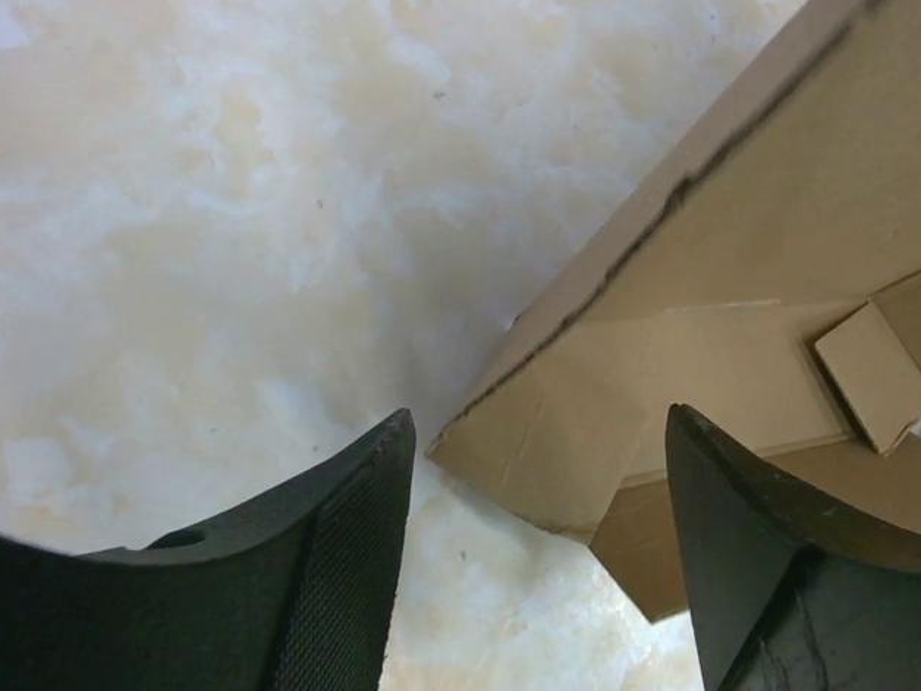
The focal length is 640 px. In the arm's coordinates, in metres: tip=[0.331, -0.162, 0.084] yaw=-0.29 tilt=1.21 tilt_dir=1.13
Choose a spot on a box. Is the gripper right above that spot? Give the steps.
Box: at (864, 279)
Going straight down, the gripper lands at: (478, 451)
Offset right in the image ≈ 0.158 m
Offset up in the image ≈ 0.078 m
Image right, in the arm's axes = (cos(yaw), sin(yaw)) = (cos(-0.29), sin(-0.29)) = (0.958, -0.286)
Image up, in the arm's axes = (-sin(yaw), cos(yaw)) = (0.286, 0.958)
Move = offset right × image right + offset up × image up = 0.158 × (0.958, -0.286) + 0.078 × (0.286, 0.958) = (0.174, 0.030) m
Target = tip + move = (0.331, -0.162) + (0.174, 0.030) = (0.505, -0.132) m
Length of the move = √(0.174² + 0.030²) = 0.177 m
Lined up (within 0.02 m)? 0.177 ≥ 0.02, so no
